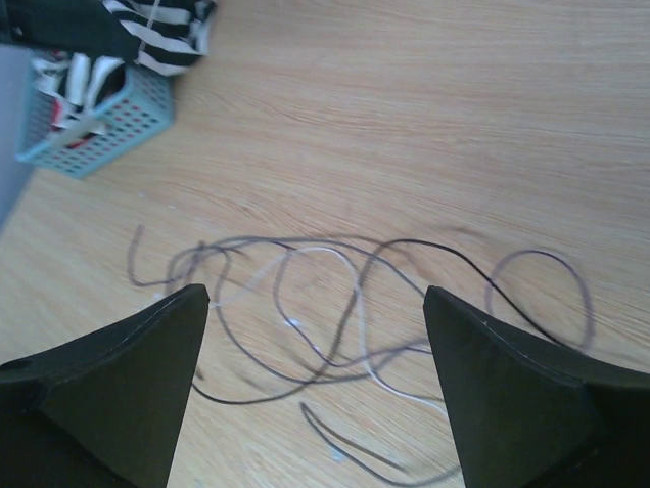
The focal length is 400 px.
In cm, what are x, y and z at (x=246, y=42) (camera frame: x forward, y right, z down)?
(53.4, -10.5, -27.2)

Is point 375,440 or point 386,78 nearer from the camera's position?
point 375,440

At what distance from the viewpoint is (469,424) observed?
10.3 cm

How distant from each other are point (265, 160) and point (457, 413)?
1.254 ft

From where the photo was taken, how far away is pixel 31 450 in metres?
0.062

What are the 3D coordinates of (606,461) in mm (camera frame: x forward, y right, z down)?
(56, 40, 31)

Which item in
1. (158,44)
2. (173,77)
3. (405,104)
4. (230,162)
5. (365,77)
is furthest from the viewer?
(173,77)

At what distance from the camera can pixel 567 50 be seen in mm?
338

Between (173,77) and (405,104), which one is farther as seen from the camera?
(173,77)

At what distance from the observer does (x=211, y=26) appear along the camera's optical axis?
22.92 inches

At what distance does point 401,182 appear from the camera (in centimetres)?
36.8

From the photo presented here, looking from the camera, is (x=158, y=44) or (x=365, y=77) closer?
(x=365, y=77)

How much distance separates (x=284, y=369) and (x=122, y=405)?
28.0 cm

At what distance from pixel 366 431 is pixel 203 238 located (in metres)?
0.268

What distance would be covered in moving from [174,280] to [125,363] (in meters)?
0.383

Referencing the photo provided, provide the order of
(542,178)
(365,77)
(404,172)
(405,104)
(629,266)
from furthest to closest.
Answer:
(365,77)
(405,104)
(404,172)
(542,178)
(629,266)

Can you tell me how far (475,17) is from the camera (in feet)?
1.278

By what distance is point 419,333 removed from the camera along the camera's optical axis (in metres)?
0.318

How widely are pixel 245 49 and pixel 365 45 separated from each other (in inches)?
7.07

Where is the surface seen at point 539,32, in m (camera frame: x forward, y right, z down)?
(0.355, 0.195, -0.193)

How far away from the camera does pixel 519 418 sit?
0.076 m

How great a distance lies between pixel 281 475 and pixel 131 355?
0.290 m

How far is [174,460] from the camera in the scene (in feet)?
1.232
